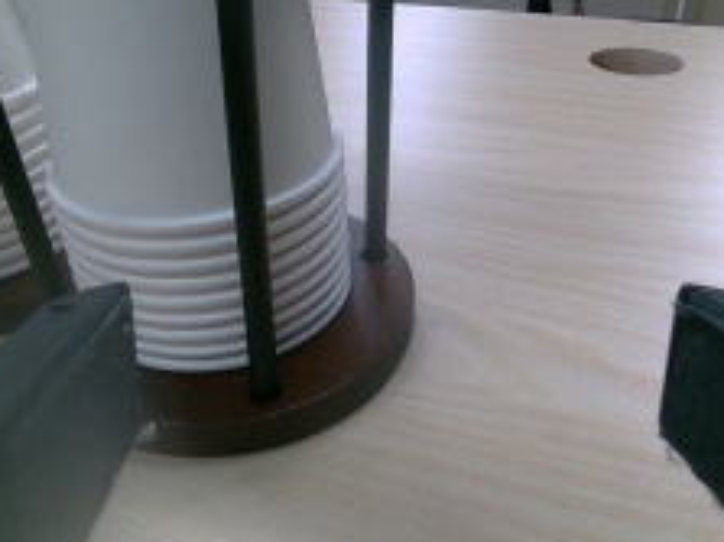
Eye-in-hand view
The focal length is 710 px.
farther one between the spot at pixel (547, 365) and the spot at pixel (251, 296)	spot at pixel (547, 365)
depth gap the spot at pixel (475, 50) vs the spot at pixel (508, 271) (cm)	19.3
Euclidean distance the spot at pixel (543, 280) to the spot at pixel (345, 368) (cm)	8.1
the spot at pixel (543, 280) z-depth (cm)	22.5
viewer distance to the spot at pixel (345, 368) (cm)	17.7
camera range to the spot at pixel (358, 485) (cm)	16.1
line length the spot at pixel (547, 365) to the spot at pixel (508, 271) (cm)	4.5
